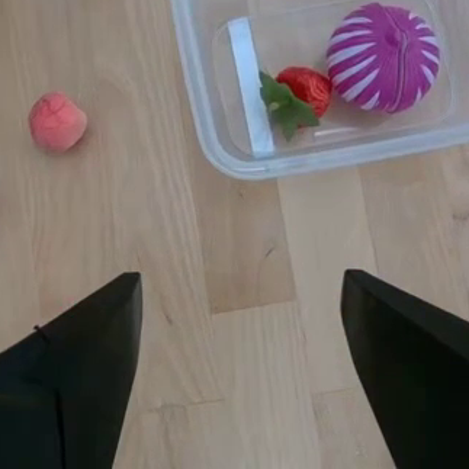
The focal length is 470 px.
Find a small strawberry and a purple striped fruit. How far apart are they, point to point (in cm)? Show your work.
Small strawberry: at (299, 92), depth ≈ 24.0 cm
Purple striped fruit: at (385, 57), depth ≈ 22.7 cm
Offset across the image ≈ 4.1 cm
Depth offset = 24.0 − 22.7 = 1.3 cm
Distance = √(offset across the image² + depth offset²) = √(4.1² + 1.3²) = 4.3 cm
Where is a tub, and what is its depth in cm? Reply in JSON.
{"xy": [208, 143], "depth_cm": 21.5}
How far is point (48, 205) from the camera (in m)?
0.266
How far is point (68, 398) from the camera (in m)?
0.062
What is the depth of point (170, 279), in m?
0.261
